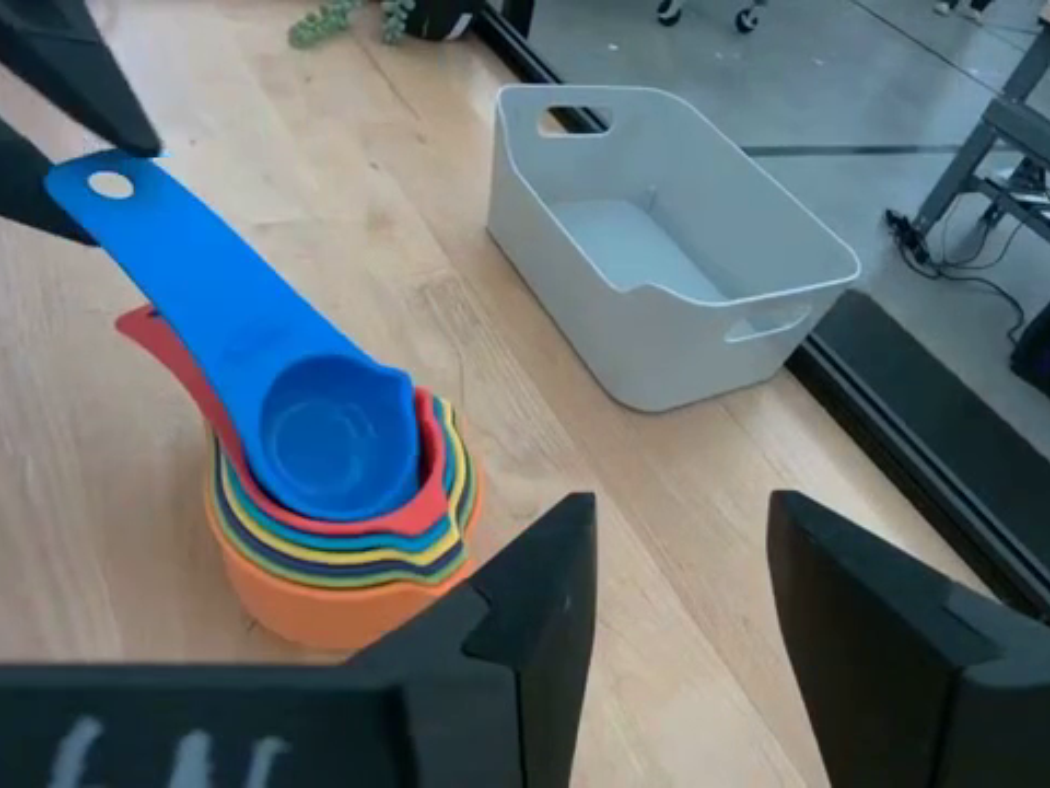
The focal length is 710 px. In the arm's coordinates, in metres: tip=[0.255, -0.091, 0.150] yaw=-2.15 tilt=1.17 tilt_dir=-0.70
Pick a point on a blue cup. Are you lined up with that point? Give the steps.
Blue cup: pixel (327, 427)
Going straight down, the gripper lands: below the image
Error right in the image ~ -0.075 m
Error up in the image ~ 0.081 m
Image right, in the arm's axes = (cos(yaw), sin(yaw)) = (cos(-2.15), sin(-2.15)) = (-0.547, -0.837)
Image up, in the arm's axes = (-sin(yaw), cos(yaw)) = (0.837, -0.547)
Move = error right * image right + error up * image up = -0.075 * (-0.547, -0.837) + 0.081 * (0.837, -0.547) = (0.109, 0.018) m
Target = tip + move = (0.255, -0.091) + (0.109, 0.018) = (0.364, -0.073) m
Distance to move = sqrt(0.109**2 + 0.018**2) = 0.110 m
Lined up (within 0.02 m)? 0.110 >= 0.02, so no
